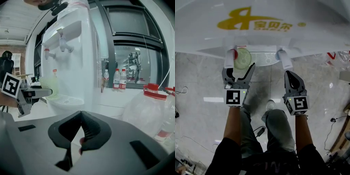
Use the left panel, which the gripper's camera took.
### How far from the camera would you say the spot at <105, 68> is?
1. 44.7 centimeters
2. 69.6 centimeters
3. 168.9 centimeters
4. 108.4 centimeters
2.

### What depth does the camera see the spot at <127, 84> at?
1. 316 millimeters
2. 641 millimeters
2.

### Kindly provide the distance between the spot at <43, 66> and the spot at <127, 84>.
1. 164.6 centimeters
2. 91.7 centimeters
2.

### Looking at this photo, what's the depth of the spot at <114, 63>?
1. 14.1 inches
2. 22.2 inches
2.

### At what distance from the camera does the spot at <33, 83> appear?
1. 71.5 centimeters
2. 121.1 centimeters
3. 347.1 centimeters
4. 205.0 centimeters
2.

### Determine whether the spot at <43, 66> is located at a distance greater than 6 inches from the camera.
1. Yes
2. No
1.

